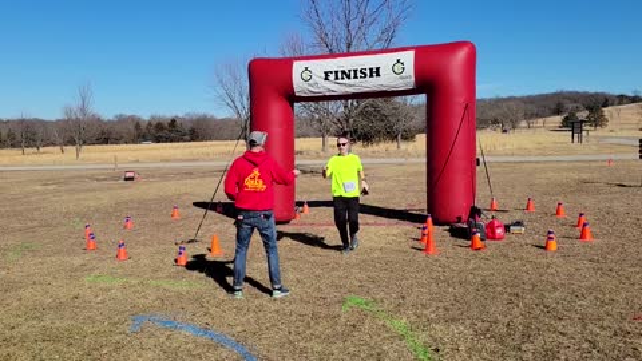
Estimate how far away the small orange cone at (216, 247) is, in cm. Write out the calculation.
Edge pixels: (214, 234), (216, 256)
Actual span ≈ 37.2 cm
Apparent span = √((216 - 214)² + (256 - 234)²) = 22 px
Focal length ≈ 550 px
Depth = focal length × actual span / apparent span = 550 × 37.2 / 22 = 930.0 cm
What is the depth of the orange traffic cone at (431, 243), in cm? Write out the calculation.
Edge pixels: (431, 231), (426, 254)
Actual span ≈ 36.2 cm
Apparent span = √((431 - 426)² + (254 - 231)²) = 24 px
Depth = focal length × actual span / apparent span = 550 × 36.2 / 24 = 829.6 cm
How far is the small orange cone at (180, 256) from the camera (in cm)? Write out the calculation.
Edge pixels: (182, 245), (180, 266)
Actual span ≈ 32.1 cm
Apparent span = √((182 - 180)² + (266 - 245)²) = 21 px
Depth = focal length × actual span / apparent span = 550 × 32.1 / 21 = 840.7 cm
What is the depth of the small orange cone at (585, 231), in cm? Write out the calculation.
Edge pixels: (585, 221), (585, 241)
Actual span ≈ 33.8 cm
Apparent span = 241 - 221 = 20 px
Depth = focal length × actual span / apparent span = 550 × 33.8 / 20 = 929.5 cm
